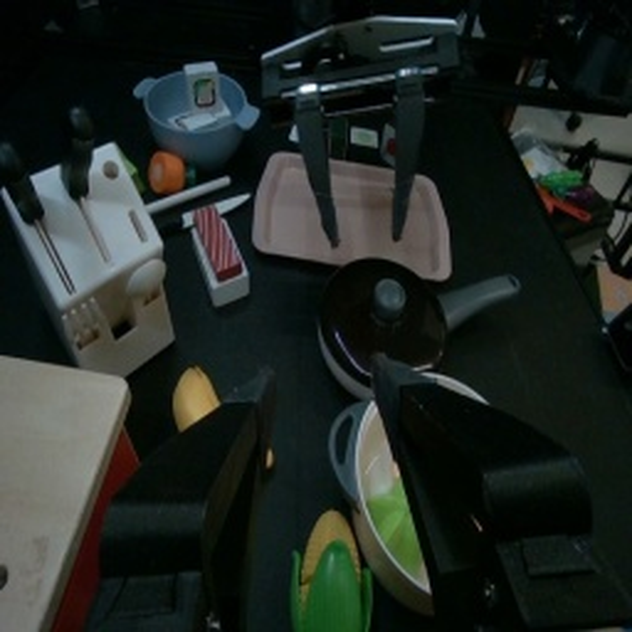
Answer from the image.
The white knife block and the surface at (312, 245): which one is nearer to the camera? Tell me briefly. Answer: Closer: the white knife block
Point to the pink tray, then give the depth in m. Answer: (346, 211), 0.446 m
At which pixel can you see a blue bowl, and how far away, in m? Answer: (196, 149), 0.433 m
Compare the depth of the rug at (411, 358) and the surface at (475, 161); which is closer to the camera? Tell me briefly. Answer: There isn't a rug in this view.
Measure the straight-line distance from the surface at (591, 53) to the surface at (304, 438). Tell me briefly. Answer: My estimate is 0.729 m.
